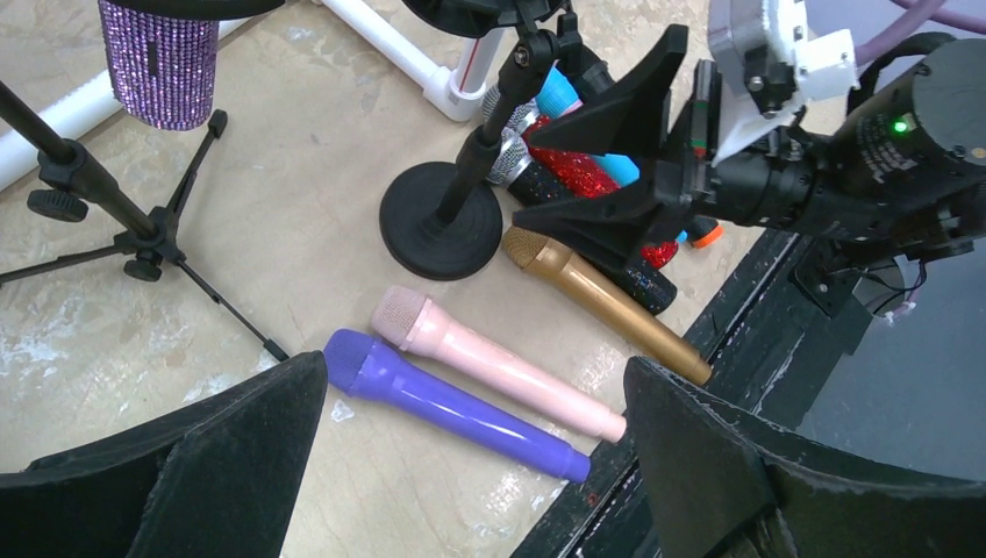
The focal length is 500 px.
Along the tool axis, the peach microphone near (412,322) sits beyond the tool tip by 5.9 in.
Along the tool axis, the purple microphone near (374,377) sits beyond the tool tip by 4.3 in.
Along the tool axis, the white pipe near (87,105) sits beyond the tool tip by 10.4 in.
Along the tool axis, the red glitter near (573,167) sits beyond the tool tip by 12.3 in.
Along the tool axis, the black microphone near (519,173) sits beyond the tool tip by 11.4 in.
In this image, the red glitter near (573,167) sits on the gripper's right.
